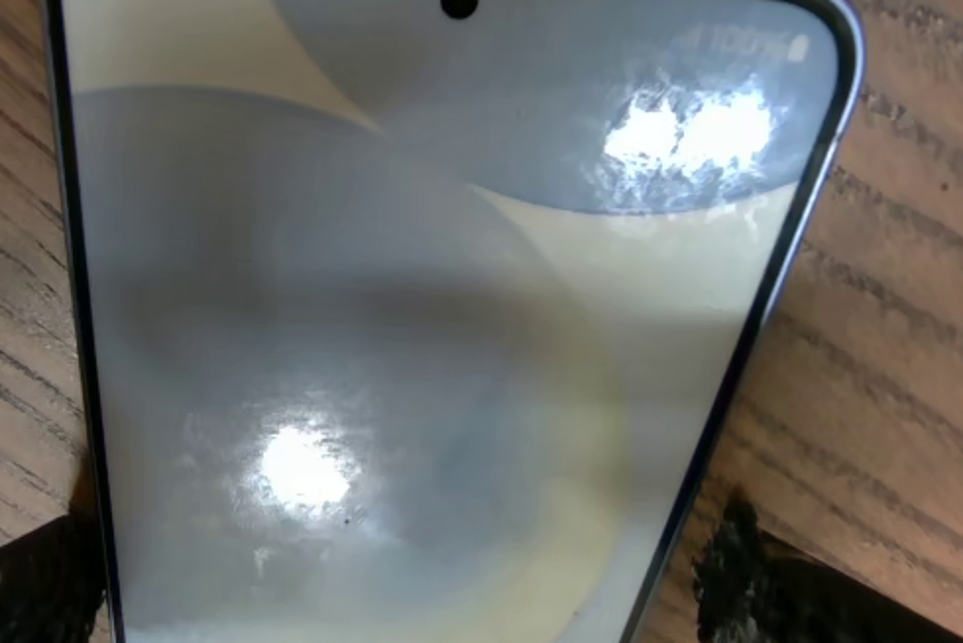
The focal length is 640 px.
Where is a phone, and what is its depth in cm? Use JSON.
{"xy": [439, 187], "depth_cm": 7.0}
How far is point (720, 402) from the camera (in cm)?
8.3
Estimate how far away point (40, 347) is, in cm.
8.3
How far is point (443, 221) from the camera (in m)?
0.072
